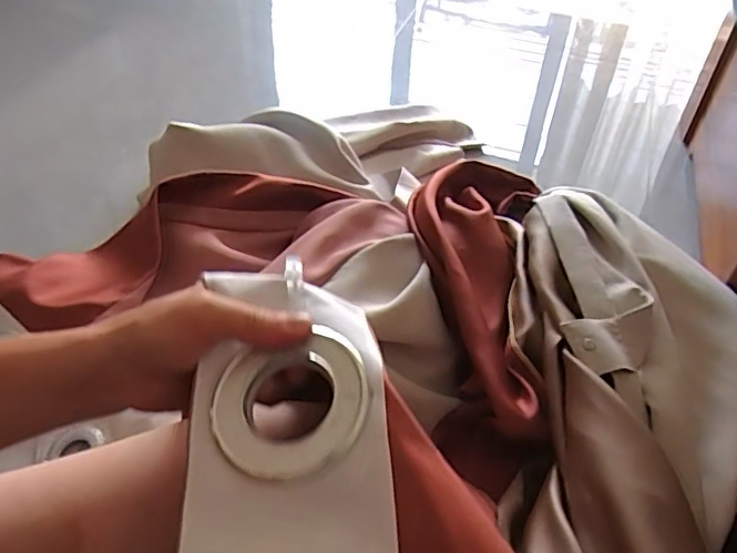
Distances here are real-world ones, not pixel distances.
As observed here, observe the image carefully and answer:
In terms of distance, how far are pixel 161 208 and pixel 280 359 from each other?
34.83 inches

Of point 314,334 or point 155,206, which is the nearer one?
point 314,334

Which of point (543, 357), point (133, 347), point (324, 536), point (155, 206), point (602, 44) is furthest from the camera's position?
point (602, 44)

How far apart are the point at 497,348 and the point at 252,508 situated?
0.610 metres

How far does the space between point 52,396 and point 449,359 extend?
63.3 cm

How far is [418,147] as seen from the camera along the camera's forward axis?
137.3 centimetres

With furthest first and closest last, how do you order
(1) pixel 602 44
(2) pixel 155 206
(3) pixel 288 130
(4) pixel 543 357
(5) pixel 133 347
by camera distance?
(1) pixel 602 44 > (3) pixel 288 130 > (2) pixel 155 206 > (4) pixel 543 357 > (5) pixel 133 347

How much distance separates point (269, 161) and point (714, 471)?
87.2 cm

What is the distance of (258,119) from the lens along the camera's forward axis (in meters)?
1.279

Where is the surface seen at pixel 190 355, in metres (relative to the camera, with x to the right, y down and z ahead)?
(-0.092, 0.041, 0.326)

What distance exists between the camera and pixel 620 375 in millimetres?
767

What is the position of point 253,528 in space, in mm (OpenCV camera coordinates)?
(-53, 115, 288)

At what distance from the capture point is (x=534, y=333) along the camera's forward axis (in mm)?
837

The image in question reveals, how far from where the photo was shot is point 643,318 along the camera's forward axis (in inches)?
32.03

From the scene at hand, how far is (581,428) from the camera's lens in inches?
28.12

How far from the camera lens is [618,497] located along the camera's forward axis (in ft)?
2.195

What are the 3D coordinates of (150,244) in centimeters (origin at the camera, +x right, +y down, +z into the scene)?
(-39.2, -5.8, 113.4)

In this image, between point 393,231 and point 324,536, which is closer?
point 324,536

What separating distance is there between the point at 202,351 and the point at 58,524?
149 millimetres

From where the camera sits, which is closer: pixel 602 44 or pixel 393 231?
pixel 393 231

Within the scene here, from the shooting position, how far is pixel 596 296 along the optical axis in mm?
843

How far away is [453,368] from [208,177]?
0.581 metres

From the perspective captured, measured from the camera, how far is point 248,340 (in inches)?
12.98
